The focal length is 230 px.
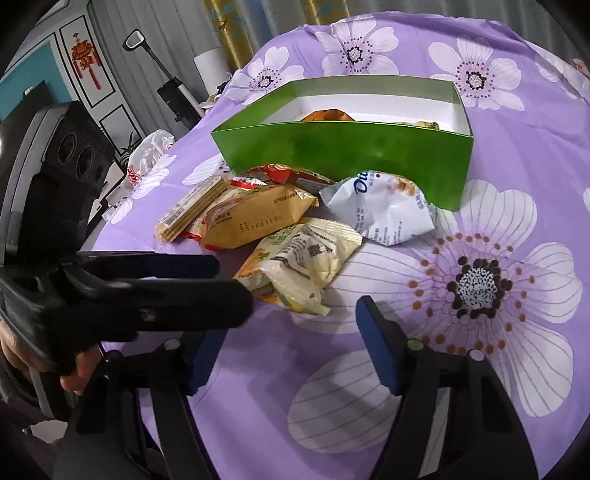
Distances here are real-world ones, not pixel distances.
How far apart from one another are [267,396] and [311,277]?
3.08 inches

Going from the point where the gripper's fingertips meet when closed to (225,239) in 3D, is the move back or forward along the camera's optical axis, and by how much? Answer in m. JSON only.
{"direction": "forward", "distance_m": 0.020}

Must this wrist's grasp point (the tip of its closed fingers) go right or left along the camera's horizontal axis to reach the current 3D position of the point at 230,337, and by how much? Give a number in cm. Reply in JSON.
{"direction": "left", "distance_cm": 4.6}

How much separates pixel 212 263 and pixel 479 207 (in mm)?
234

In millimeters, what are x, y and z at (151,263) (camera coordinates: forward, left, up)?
(134, 101, -16)

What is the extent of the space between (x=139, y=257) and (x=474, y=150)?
36.0 centimetres

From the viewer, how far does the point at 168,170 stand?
0.379m

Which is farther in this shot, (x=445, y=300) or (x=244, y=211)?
(x=244, y=211)

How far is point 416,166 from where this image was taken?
0.491 feet

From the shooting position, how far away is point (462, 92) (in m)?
0.306

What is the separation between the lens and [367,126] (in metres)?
0.146

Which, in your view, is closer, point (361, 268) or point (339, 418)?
point (339, 418)

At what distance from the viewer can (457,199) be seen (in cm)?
14.8

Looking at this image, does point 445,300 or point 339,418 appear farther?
point 445,300

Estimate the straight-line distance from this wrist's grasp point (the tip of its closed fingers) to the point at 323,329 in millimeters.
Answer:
23

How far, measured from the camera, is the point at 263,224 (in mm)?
161

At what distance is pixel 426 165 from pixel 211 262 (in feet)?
0.597

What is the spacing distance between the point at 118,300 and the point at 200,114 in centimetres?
152.0

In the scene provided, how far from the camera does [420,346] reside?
71 millimetres

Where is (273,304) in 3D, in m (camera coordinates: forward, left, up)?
(0.150, 0.015, -0.043)

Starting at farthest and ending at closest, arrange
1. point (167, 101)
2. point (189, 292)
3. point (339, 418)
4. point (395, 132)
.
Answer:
point (167, 101) > point (395, 132) > point (339, 418) > point (189, 292)

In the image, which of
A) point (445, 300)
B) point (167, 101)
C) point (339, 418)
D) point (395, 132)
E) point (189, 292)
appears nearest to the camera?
point (189, 292)

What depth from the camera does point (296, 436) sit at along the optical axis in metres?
0.090

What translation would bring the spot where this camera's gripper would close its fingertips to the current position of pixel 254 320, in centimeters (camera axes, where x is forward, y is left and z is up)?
(1.7, 3.0, -1.7)

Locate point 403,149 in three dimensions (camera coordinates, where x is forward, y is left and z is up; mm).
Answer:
(145, -80, 68)

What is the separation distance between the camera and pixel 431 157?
0.446ft

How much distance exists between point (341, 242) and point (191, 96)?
4.848ft
